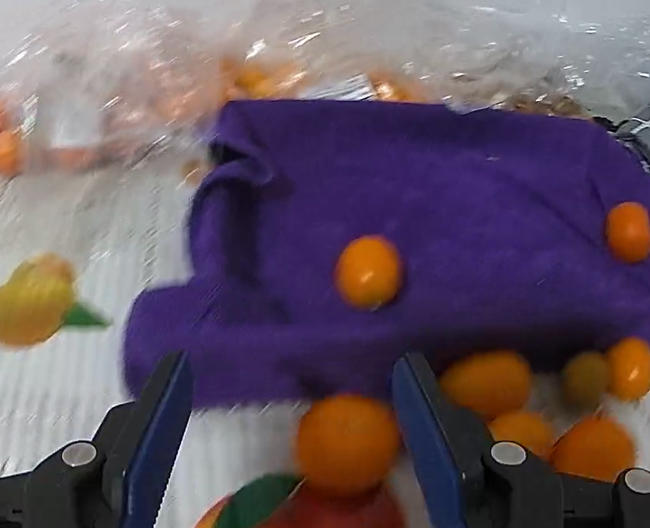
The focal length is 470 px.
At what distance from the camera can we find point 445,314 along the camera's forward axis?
23.8 cm

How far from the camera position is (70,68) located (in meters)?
0.274

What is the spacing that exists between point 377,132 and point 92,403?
0.263m

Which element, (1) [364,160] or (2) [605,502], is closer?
(2) [605,502]

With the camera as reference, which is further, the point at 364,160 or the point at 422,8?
the point at 422,8

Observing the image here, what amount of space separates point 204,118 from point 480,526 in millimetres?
293

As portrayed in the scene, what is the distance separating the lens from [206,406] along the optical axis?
0.190 m

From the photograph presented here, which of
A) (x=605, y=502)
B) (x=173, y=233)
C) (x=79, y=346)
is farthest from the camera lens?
(x=173, y=233)

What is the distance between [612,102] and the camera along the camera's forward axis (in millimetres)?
414

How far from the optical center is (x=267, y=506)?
0.166 meters

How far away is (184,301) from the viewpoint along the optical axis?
18.3 centimetres

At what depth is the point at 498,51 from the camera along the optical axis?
14.10 inches

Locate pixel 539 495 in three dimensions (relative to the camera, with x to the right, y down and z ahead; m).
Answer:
(0.037, 0.039, 0.067)

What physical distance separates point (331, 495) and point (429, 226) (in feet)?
0.567

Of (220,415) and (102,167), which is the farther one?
(102,167)

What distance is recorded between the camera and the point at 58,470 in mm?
67

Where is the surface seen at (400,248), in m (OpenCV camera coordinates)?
(0.043, -0.009, 0.269)

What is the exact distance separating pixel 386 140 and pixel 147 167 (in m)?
0.175

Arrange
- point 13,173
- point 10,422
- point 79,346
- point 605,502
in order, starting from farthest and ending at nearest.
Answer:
point 13,173 > point 79,346 > point 10,422 > point 605,502

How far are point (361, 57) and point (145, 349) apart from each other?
28.4 centimetres

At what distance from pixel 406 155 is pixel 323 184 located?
0.246 feet

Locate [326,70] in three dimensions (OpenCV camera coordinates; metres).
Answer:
(0.002, -0.149, 0.340)

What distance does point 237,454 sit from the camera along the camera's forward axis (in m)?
0.180
